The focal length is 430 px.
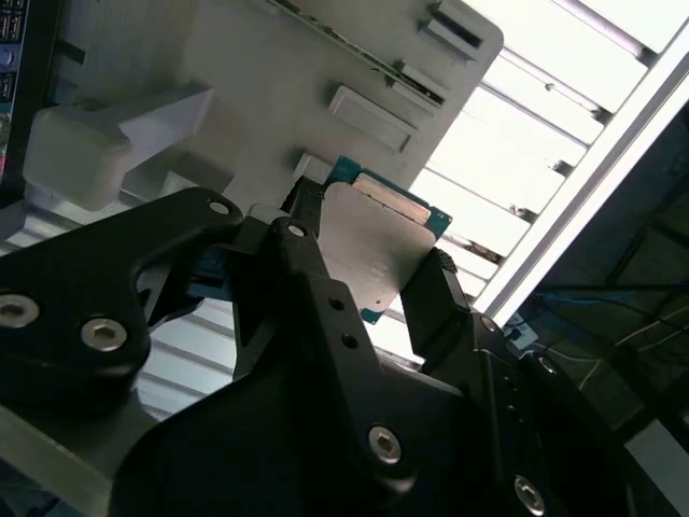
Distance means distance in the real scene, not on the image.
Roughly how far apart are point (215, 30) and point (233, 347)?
0.797 ft

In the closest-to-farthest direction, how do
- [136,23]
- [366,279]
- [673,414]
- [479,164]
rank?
[366,279] < [136,23] < [479,164] < [673,414]

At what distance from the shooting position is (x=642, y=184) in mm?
1145

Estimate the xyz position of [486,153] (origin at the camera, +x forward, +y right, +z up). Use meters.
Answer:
(0.290, 0.097, 0.069)

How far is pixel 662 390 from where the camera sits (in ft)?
4.811

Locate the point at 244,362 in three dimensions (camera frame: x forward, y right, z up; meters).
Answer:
(0.099, -0.023, -0.025)

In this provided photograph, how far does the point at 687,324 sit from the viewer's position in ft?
4.347

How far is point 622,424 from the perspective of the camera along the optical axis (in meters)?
1.557

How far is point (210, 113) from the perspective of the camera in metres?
0.271

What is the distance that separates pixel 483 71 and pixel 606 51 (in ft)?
0.259

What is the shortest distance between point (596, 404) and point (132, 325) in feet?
5.898

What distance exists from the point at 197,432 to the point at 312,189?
0.093 meters

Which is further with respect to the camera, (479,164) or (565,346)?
(565,346)

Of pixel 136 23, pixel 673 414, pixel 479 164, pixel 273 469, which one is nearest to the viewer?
pixel 273 469

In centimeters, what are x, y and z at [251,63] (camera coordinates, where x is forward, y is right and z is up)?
(25.8, -5.6, 11.7)

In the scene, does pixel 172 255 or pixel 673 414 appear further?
pixel 673 414

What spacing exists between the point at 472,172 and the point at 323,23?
0.448ft

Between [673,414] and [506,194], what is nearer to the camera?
[506,194]

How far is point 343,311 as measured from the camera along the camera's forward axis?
0.087 metres

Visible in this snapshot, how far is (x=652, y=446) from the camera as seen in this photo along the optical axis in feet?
4.841

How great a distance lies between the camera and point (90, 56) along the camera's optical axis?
258 mm

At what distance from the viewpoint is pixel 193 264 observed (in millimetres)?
103

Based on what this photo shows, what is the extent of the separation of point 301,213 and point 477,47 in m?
0.172
